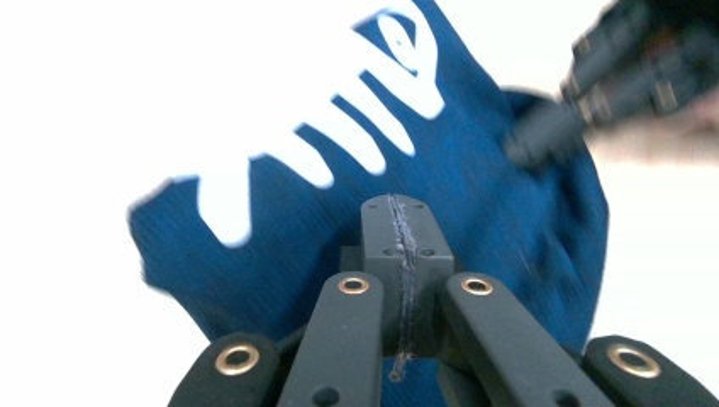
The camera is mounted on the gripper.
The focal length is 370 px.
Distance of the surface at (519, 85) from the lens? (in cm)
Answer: Approximately 24.9 centimetres.
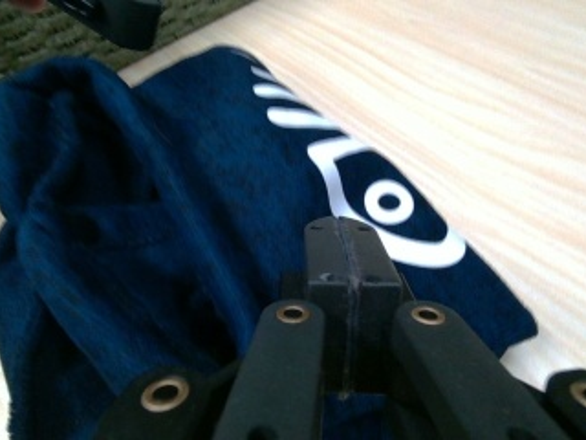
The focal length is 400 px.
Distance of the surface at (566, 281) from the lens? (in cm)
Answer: Approximately 17.4 centimetres.
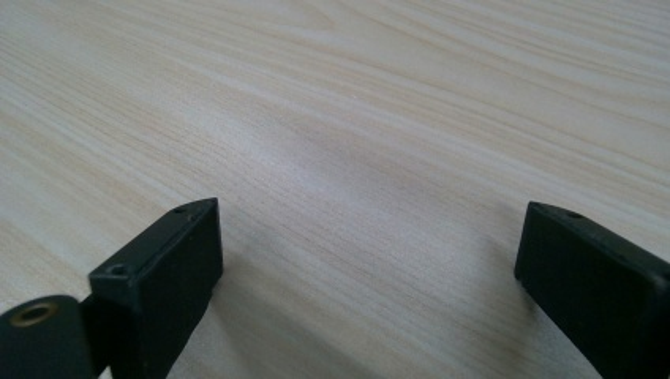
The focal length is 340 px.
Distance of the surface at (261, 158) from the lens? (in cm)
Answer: Approximately 12.1 centimetres.
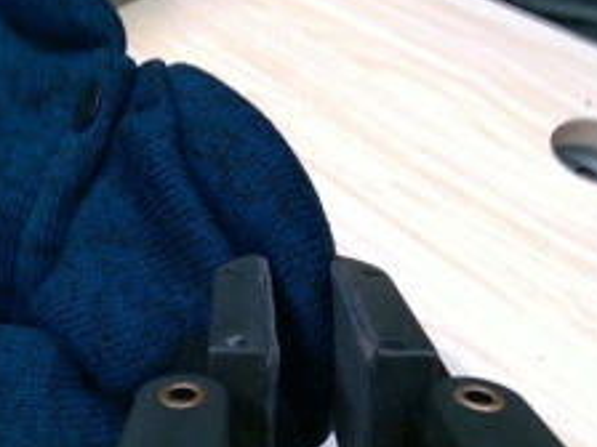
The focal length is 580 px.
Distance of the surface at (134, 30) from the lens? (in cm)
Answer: Approximately 37.0 centimetres.
